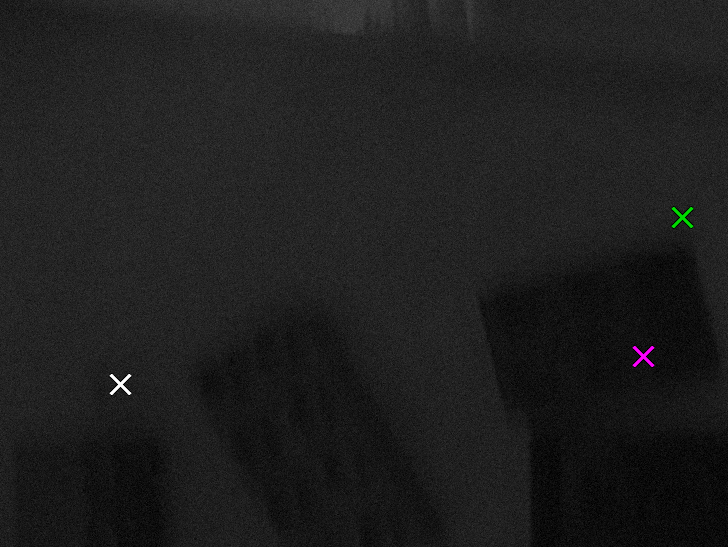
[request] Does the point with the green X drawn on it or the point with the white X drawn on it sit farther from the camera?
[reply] point with the white X drawn on it
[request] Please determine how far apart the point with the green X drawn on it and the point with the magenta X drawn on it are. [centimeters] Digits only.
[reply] 3.8
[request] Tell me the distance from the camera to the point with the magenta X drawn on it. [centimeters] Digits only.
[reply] 22.5
